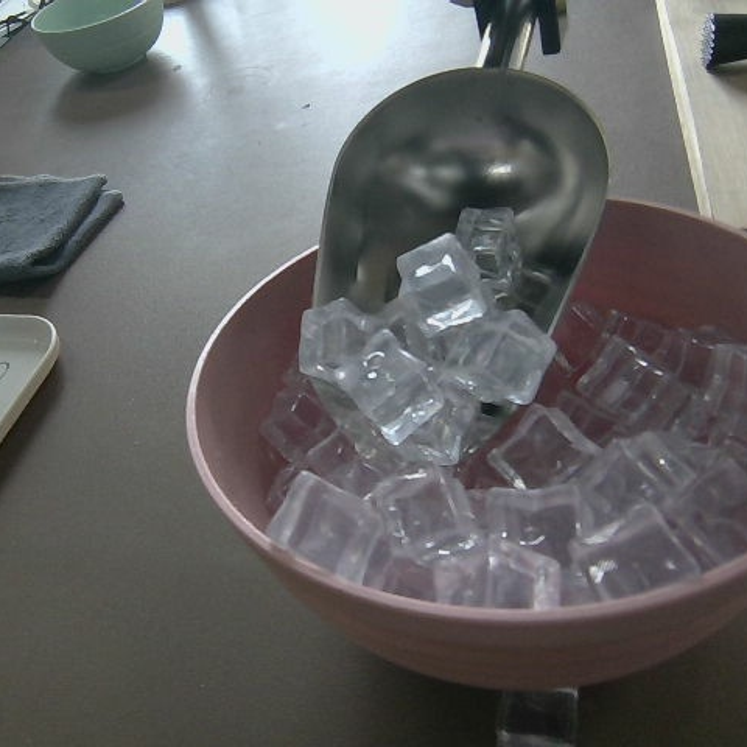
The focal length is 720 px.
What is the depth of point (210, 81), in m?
0.663
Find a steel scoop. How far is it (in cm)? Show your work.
Pixel: (487, 136)
Edge pixels: (344, 143), (607, 176)
Span in pixels = √((607 - 344)² + (176 - 143)²) = 265 px
True span ≈ 9.3 cm
Depth = focal length × true span / span in pixels = 720 × 9.3 / 265 = 25.3 cm
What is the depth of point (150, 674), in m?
0.283
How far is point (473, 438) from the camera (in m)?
0.225
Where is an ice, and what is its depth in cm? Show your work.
Pixel: (322, 522)
Edge pixels: (283, 503), (373, 549)
Span in pixels = √((373 - 283)² + (549 - 503)²) = 101 px
True span ≈ 2.9 cm
Depth = focal length × true span / span in pixels = 720 × 2.9 / 101 = 20.7 cm
